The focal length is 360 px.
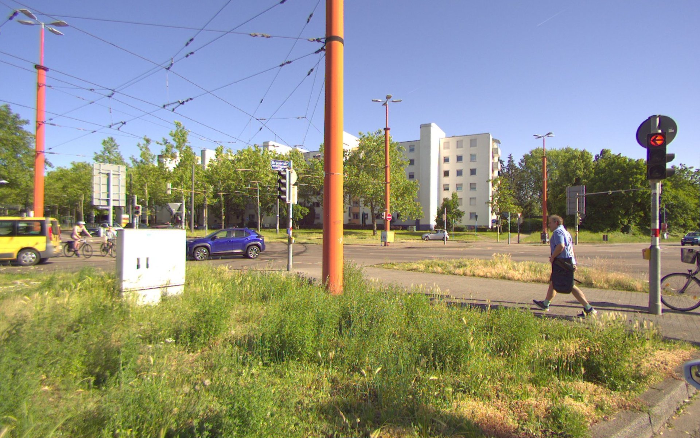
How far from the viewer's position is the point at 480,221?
69.9 metres

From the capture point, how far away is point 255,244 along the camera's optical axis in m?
19.2

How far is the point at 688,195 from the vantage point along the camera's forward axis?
61.2 meters

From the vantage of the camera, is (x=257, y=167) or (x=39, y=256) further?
(x=257, y=167)

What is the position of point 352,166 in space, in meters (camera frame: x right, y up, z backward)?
(-0.09, 8.04, -54.67)

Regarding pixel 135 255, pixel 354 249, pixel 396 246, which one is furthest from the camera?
pixel 396 246

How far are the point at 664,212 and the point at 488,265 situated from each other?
6862 centimetres

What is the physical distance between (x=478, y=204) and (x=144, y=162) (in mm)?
57476

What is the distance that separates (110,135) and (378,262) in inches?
2294

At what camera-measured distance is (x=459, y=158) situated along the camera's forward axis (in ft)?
236

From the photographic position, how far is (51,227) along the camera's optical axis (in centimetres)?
1509

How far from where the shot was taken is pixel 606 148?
7677 cm

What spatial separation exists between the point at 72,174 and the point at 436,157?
66277mm

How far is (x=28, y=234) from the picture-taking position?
14.7 metres

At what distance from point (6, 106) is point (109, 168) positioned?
46200mm

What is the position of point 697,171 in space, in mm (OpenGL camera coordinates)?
(66251, 9199, -69005)

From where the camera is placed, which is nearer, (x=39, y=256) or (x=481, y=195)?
(x=39, y=256)

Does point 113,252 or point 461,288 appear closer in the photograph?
point 113,252

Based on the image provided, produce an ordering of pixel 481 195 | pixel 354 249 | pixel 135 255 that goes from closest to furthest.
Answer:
pixel 135 255 → pixel 354 249 → pixel 481 195

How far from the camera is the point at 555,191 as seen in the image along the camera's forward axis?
76.2 meters

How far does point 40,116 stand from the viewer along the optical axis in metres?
20.1

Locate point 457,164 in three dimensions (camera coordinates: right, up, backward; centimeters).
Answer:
(2107, 1111, -7196)

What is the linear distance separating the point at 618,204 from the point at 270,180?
2137 inches
